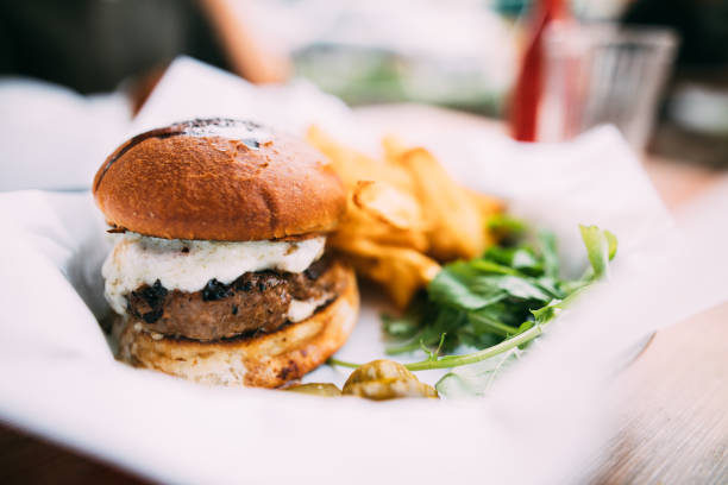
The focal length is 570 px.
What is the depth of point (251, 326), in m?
0.238
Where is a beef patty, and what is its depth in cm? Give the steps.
Pixel: (234, 302)
Endpoints: (132, 319), (344, 283)
Apparent span = sqrt((344 - 132)^2 + (319 - 283)^2) = 215 px
True span: about 8.8 cm
Depth = focal length * true span / apparent span = 570 * 8.8 / 215 = 23.3 cm
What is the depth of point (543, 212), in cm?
32.4
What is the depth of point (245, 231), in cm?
22.1
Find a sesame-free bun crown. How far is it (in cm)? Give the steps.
Pixel: (219, 183)
Endpoints: (95, 178), (343, 188)
Apparent span = sqrt((343 - 95)^2 + (188 - 178)^2) = 248 px
True span: about 9.9 cm
Depth = focal length * true span / apparent span = 570 * 9.9 / 248 = 22.8 cm
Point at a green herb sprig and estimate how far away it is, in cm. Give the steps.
Pixel: (494, 300)
Endpoints: (334, 364), (615, 243)
Apparent span = sqrt((615 - 334)^2 + (364 - 243)^2) = 306 px
True span: about 14.4 cm
Depth = focal length * true span / apparent span = 570 * 14.4 / 306 = 26.8 cm
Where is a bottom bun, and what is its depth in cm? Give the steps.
Pixel: (248, 351)
Endpoints: (119, 358), (350, 332)
Apparent span = sqrt((350 - 119)^2 + (358 - 332)^2) = 232 px
True span: about 9.8 cm
Depth = focal length * true span / apparent span = 570 * 9.8 / 232 = 24.1 cm
